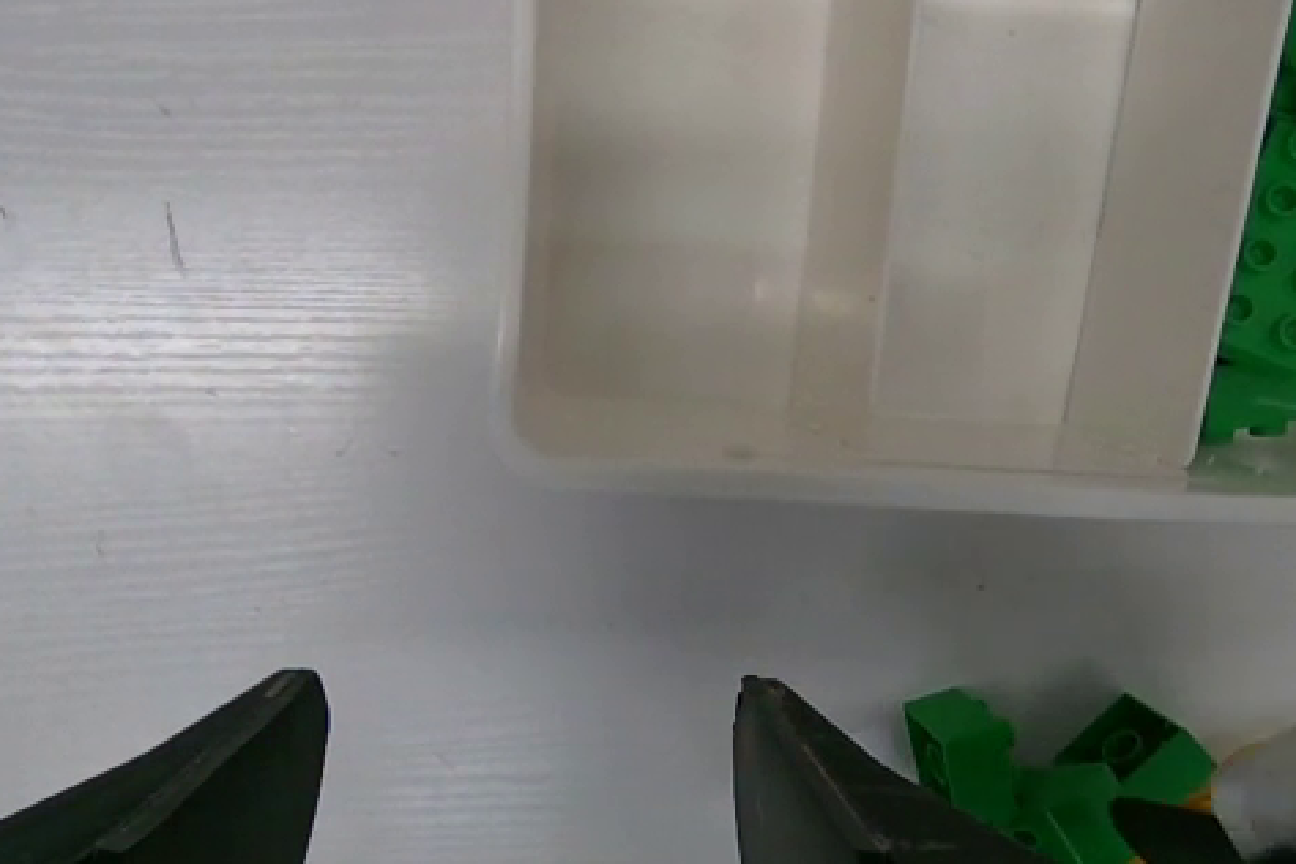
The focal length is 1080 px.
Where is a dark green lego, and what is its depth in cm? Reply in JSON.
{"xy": [958, 739], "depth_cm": 32.4}
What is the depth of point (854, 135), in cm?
27.6
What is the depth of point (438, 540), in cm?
32.4
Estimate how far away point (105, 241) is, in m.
0.30
